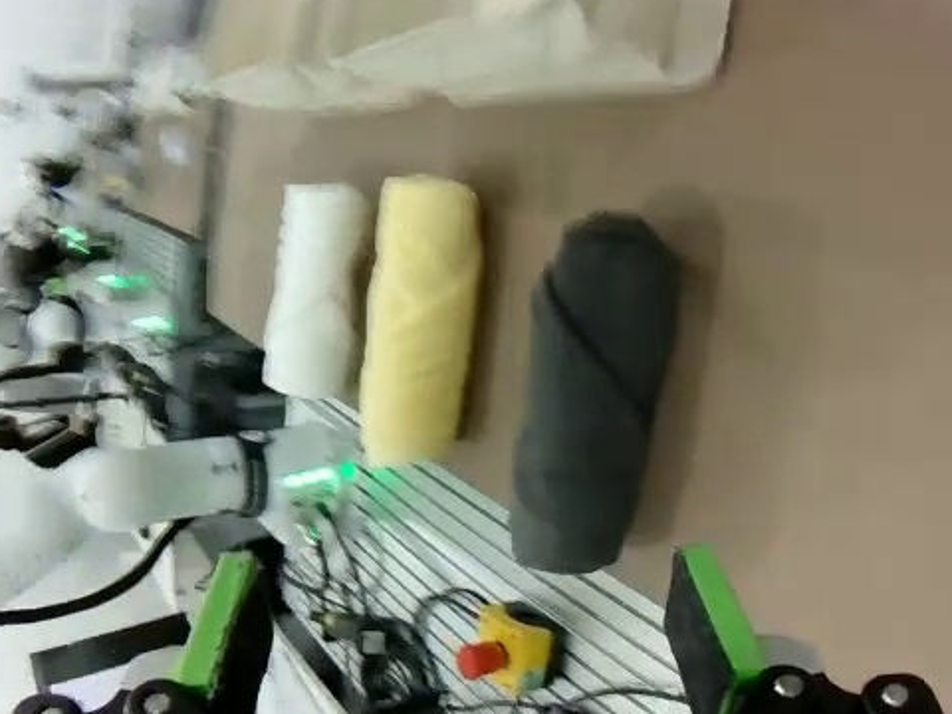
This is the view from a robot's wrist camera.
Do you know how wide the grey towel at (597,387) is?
7.7 centimetres

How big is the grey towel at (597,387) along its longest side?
21.0 centimetres

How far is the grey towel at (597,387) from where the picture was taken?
38.7 centimetres

